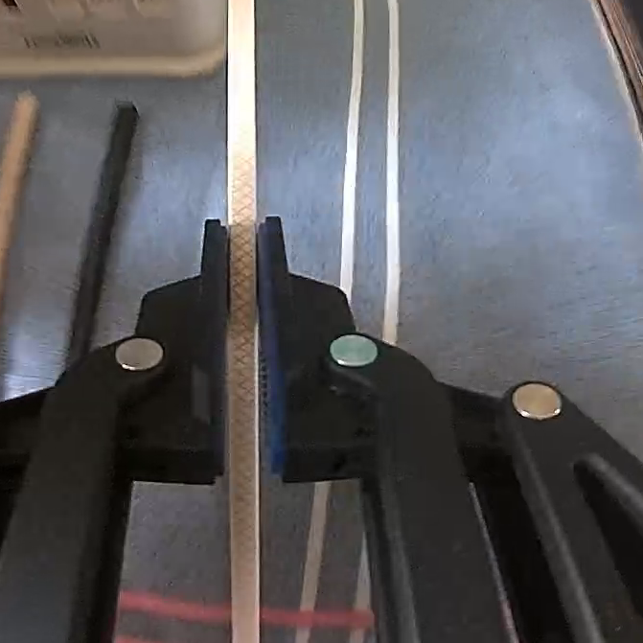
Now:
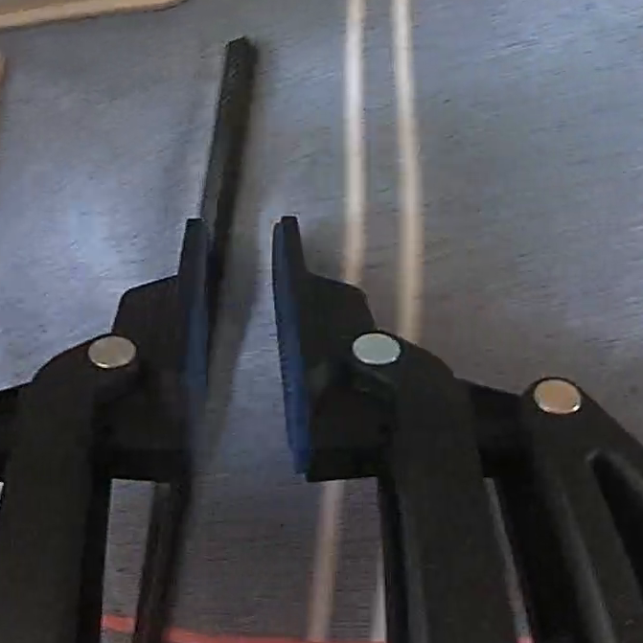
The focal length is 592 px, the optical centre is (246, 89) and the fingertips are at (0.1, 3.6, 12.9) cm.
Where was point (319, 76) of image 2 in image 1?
[321, 149]
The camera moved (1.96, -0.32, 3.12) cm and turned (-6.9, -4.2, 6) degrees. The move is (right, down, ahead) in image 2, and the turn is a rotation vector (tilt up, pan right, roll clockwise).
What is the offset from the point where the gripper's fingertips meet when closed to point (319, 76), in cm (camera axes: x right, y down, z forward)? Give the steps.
Same point in image 1: (321, 149)
Lens distortion: small
Without the rotation = (321, 149) rotated by (6.9, 4.2, -6) degrees = (367, 67)
Parallax in x = 367 - 319 = 48 px
Pixels from centre = 367 - 246 = 121 px
Depth = (focal length * move right - pixels from centre * move ahead) / parallax = (592 * 1.96 - 121 * 3.12) / 48 = (1160.32 - 377.52) / 48 = 782.8 / 48 = 16.3 cm
Right of the camera = (x - centre x) * depth / focal length = (319 - 246) * 16.3 / 592 = 2.0 cm
Down from the camera = (y - centre y) * depth / focal length = (76 - 89) * 16.3 / 592 = -0.4 cm
From the fingertips = (right, down, depth) - fingertips = (2.0, -0.4, 16.3) - (0.1, 3.6, 12.9) = (1.9, -4.0, 3.4) cm
Between the fingers? no
